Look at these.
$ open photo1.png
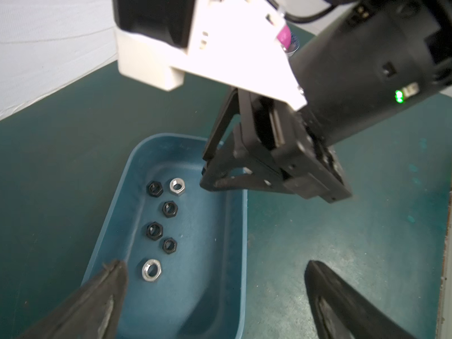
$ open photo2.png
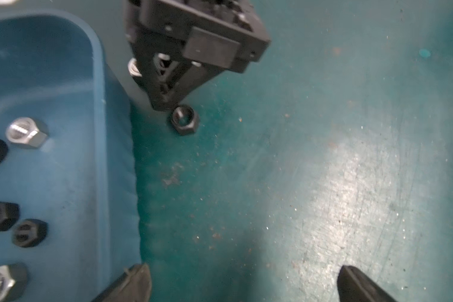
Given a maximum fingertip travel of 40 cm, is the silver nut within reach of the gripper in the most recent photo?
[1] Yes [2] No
1
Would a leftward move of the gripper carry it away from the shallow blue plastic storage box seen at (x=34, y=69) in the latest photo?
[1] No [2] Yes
1
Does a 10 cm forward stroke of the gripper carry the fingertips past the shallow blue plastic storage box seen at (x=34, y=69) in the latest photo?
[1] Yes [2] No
2
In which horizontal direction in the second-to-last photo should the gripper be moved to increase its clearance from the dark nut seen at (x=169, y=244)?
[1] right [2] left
1
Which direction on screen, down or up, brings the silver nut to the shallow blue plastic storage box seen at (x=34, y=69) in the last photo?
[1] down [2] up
2
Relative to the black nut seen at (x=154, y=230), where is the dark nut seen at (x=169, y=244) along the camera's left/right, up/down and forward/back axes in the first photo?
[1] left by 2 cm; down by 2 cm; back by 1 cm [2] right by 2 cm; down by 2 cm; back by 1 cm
2
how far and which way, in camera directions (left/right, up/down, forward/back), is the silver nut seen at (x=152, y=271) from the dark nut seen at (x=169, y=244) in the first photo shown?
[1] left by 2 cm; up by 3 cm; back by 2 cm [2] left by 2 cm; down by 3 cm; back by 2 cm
2
